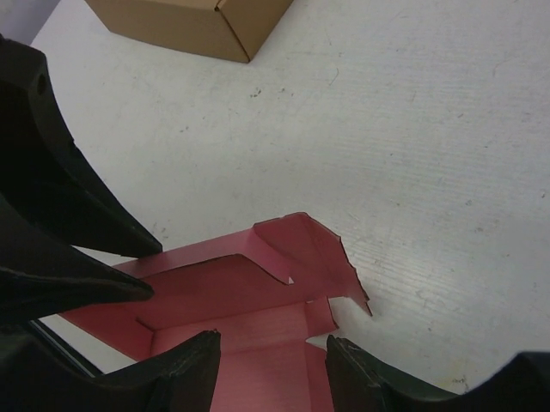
- point (400, 221) distance to camera: 20.8 centimeters
- lens-to-point (55, 166) distance: 13.8 centimeters
- depth to point (265, 203): 24.9 centimeters
- depth at point (424, 372): 17.7 centimeters
